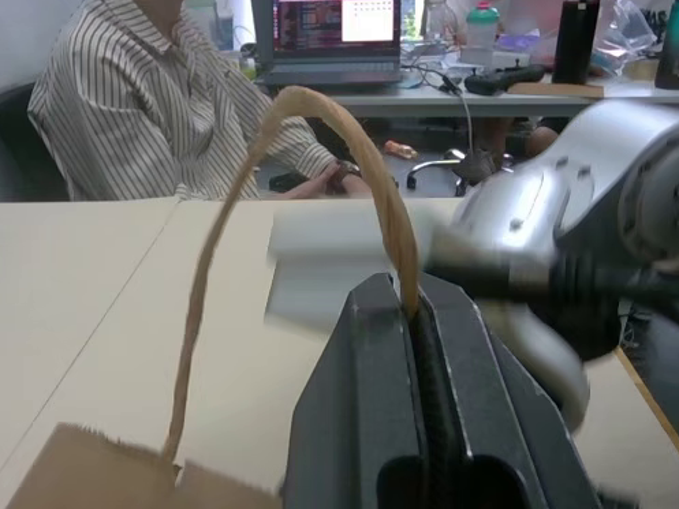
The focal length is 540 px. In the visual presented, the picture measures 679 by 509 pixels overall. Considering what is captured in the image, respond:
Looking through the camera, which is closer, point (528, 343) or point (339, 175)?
point (528, 343)

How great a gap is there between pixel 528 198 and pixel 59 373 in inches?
15.30

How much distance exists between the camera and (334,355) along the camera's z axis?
7.4 centimetres

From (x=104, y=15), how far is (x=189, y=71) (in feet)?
0.594

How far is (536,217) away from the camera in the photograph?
195 millimetres

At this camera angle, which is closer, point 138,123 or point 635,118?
point 635,118

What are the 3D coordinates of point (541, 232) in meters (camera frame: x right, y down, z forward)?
(0.071, -0.008, 0.190)

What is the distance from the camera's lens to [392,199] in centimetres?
8.1

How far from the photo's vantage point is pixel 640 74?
1.267 meters

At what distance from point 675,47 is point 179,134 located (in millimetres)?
1050

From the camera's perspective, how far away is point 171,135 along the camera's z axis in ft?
3.450

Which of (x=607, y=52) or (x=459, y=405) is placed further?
(x=607, y=52)

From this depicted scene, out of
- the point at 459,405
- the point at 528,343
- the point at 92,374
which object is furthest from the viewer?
the point at 92,374

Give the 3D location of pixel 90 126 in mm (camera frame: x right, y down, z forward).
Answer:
(-427, -221, 921)

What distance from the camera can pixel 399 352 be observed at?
0.229 ft

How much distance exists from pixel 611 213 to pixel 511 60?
1.394 meters

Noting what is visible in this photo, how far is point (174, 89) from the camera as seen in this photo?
1.022 meters

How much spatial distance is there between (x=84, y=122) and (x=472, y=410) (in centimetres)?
100.2

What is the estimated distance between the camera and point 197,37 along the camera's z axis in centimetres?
111.0

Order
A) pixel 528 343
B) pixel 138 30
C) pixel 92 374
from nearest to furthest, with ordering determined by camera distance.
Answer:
pixel 528 343, pixel 92 374, pixel 138 30

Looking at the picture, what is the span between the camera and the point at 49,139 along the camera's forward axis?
1.021 metres

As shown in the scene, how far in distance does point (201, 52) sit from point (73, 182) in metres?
0.371

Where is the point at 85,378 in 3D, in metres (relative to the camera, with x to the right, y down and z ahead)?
(-0.198, 0.097, 0.420)
